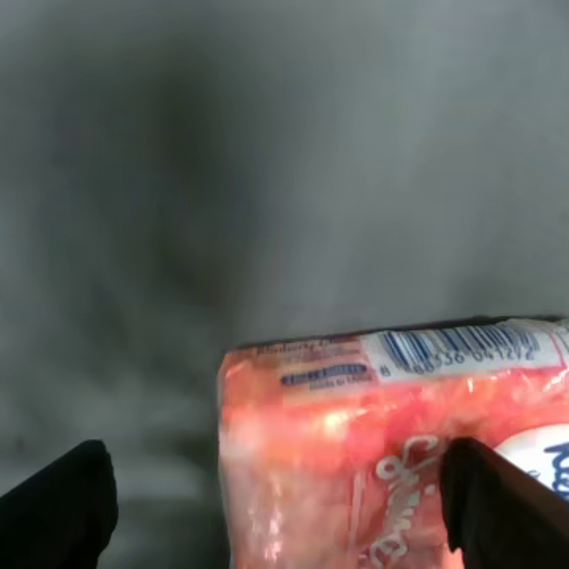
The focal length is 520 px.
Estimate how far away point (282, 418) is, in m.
0.08
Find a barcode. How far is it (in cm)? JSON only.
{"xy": [425, 350], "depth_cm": 9.0}
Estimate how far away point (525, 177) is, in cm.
8.7
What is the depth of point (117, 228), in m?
0.09
